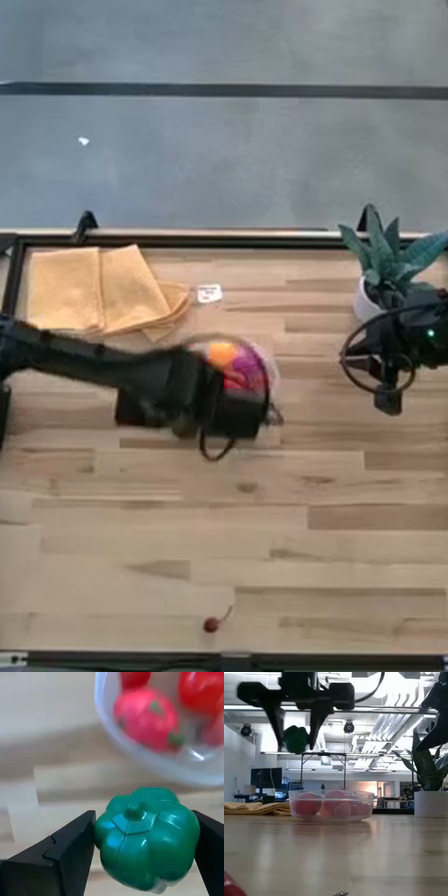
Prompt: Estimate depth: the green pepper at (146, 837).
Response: 7.9 cm

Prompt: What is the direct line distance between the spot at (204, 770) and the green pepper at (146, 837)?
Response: 16.3 cm

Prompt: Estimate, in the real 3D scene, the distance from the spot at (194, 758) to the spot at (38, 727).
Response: 17.3 cm

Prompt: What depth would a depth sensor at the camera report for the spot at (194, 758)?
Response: 21.1 cm

